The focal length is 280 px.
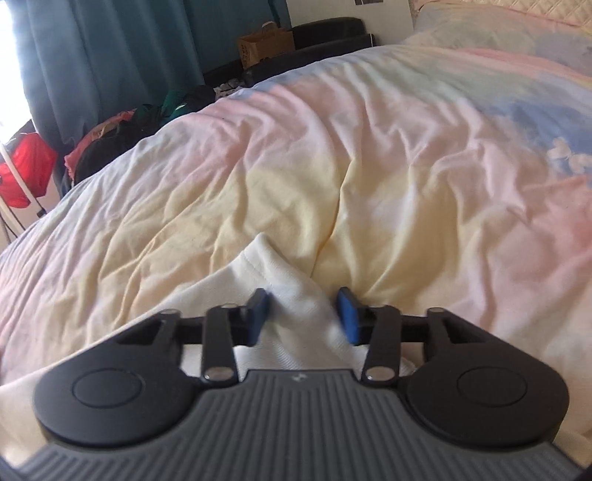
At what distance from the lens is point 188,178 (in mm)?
301

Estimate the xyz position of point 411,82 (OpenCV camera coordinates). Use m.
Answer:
(0.182, -0.244, 0.385)

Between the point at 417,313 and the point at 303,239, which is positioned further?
the point at 303,239

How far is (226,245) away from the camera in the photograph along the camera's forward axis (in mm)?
205

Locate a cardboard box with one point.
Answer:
[266,43]

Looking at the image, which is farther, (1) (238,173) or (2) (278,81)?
(2) (278,81)

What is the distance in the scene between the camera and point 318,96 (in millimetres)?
386

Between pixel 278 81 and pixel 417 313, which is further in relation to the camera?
pixel 278 81

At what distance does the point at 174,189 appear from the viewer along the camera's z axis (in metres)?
0.294

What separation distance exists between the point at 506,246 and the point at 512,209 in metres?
0.041

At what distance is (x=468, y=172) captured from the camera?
0.209m

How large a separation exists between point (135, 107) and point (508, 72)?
1.517 metres

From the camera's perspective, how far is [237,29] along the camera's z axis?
49.05 inches

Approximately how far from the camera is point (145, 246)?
239mm

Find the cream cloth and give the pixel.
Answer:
(274, 274)

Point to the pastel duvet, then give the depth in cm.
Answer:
(426,167), 22.7 cm

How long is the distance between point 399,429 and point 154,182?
0.360 metres

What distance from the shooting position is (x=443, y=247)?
6.51 inches

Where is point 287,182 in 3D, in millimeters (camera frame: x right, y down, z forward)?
(-13, -43, 249)

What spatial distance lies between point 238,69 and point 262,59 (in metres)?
0.246
